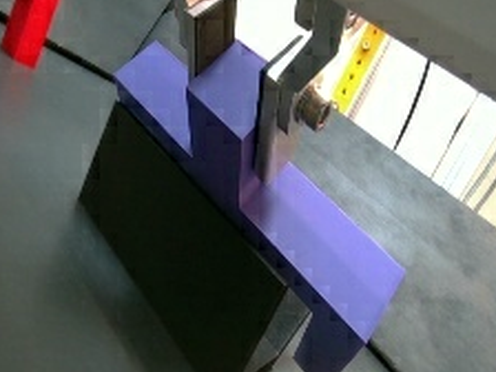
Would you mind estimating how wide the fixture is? About 5.4 centimetres.
